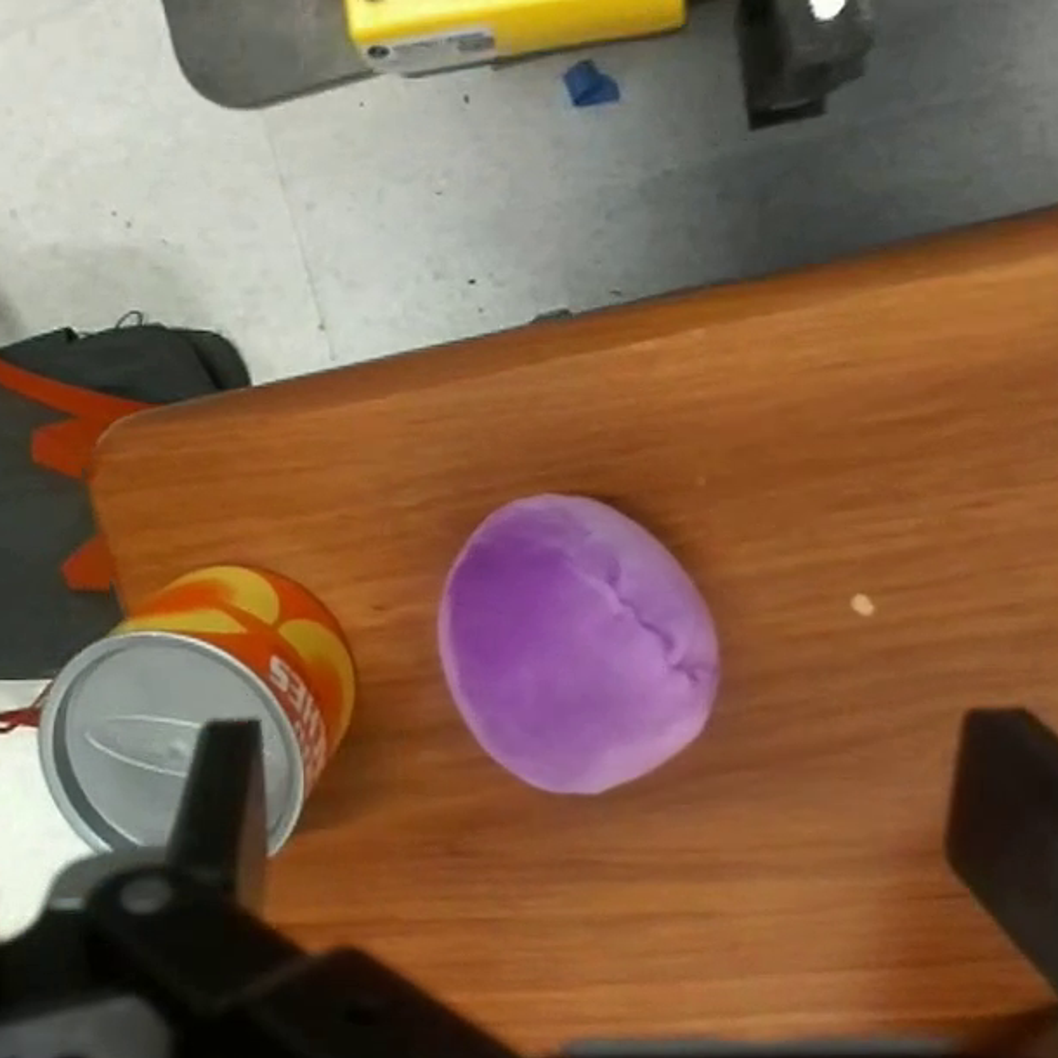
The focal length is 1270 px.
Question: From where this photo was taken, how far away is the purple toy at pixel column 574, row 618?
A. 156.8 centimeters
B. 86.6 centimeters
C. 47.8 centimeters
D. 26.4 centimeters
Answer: D. 26.4 centimeters

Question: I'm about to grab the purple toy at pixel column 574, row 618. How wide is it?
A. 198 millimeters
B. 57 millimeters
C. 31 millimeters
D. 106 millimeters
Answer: B. 57 millimeters

